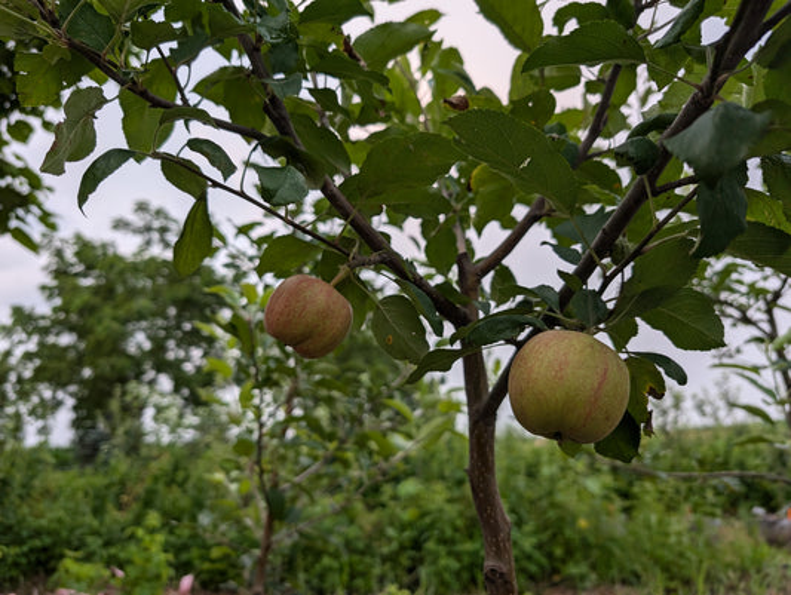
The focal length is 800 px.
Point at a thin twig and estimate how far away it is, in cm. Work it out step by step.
Pixel: (253, 202)
Endpoints: (152, 153), (349, 252)
Span in pixels = √((349 - 152)² + (252 - 153)²) = 220 px
Real span ≈ 15.1 cm
Depth = focal length · real span / span in pixels = 800 · 15.1 / 220 = 54.9 cm
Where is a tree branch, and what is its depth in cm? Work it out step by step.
Pixel: (646, 241)
Endpoints: (598, 291), (696, 189)
Span in pixels = √((696 - 598)² + (291 - 189)²) = 141 px
Real span ≈ 8.7 cm
Depth = focal length · real span / span in pixels = 800 · 8.7 / 141 = 49.4 cm
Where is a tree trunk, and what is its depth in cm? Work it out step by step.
Pixel: (487, 482)
Endpoints: (469, 355), (502, 592)
Span in pixels = √((502 - 469)² + (592 - 355)²) = 239 px
Real span ≈ 19.4 cm
Depth = focal length · real span / span in pixels = 800 · 19.4 / 239 = 64.9 cm
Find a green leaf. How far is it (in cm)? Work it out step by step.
Pixel: (517, 155)
Endpoints: (454, 116), (576, 195)
Span in pixels = √((576 - 454)² + (195 - 116)²) = 145 px
Real span ≈ 8.5 cm
Depth = focal length · real span / span in pixels = 800 · 8.5 / 145 = 46.9 cm
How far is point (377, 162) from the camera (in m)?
0.547
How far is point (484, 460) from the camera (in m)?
0.649
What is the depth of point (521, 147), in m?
0.466
